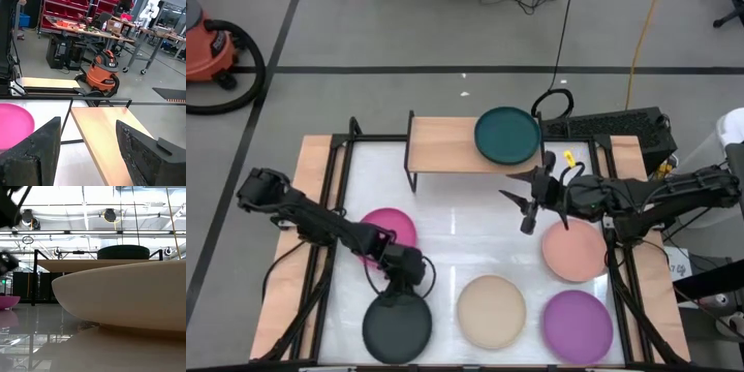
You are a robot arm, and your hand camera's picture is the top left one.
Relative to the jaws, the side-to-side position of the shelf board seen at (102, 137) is 0.067 metres to the right.
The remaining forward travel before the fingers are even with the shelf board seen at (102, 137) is 0.235 metres.
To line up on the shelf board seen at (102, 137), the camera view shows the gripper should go down.
